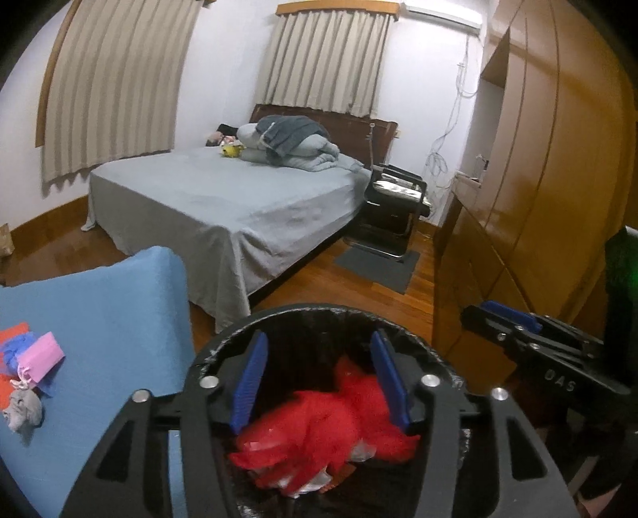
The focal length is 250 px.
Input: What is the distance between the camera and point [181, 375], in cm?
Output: 23.9 centimeters
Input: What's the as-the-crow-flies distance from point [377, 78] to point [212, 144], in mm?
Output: 2105 millimeters
